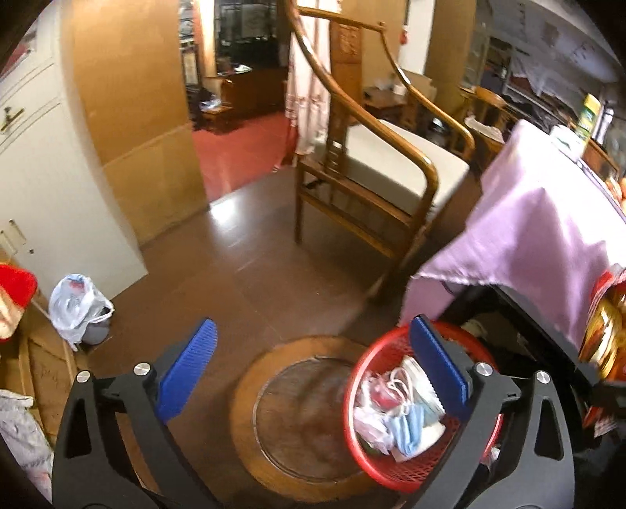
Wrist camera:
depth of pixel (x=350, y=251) Somewhere near 1.098 m.
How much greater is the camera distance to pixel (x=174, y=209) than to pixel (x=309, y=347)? Roughly 0.814 m.
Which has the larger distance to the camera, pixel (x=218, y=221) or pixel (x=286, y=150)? Pixel (x=286, y=150) is farther.
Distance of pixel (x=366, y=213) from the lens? I'd estimate 0.737 m.
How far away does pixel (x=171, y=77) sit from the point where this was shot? Around 0.770 m.
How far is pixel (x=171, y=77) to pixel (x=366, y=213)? Approximately 1.101 m.
